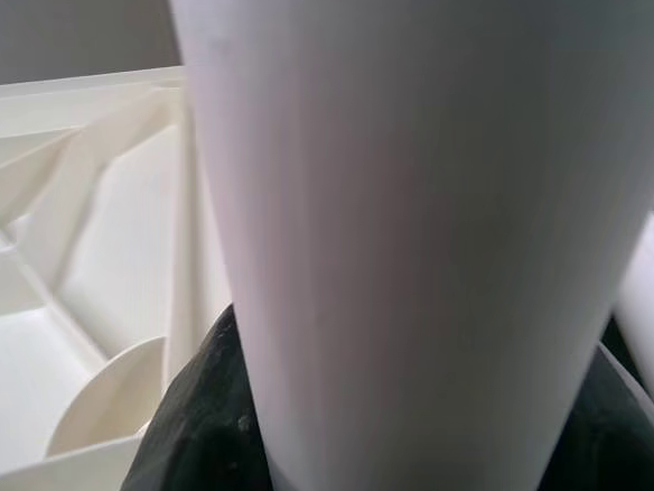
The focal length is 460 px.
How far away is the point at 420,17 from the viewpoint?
0.041 metres

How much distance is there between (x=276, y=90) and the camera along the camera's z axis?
48mm

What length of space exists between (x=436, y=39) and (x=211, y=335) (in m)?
0.053

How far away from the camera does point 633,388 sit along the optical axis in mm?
64

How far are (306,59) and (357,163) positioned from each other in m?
0.012

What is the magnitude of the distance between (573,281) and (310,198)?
0.033 m

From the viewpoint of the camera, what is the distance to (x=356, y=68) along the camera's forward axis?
0.044 m

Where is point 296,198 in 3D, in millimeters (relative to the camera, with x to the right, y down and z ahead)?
(-4, -5, 52)

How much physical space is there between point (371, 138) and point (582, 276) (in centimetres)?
3.2

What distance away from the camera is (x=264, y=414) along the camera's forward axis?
62 mm

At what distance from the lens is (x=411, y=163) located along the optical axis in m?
0.046

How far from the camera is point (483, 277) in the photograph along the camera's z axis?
0.051 m

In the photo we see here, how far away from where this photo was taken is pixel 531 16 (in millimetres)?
40

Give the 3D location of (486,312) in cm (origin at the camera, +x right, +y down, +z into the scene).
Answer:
(1.9, 0.8, 5.3)

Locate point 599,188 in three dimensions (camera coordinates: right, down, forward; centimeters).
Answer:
(3.0, -0.6, 4.9)

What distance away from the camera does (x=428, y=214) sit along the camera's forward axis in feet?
0.159
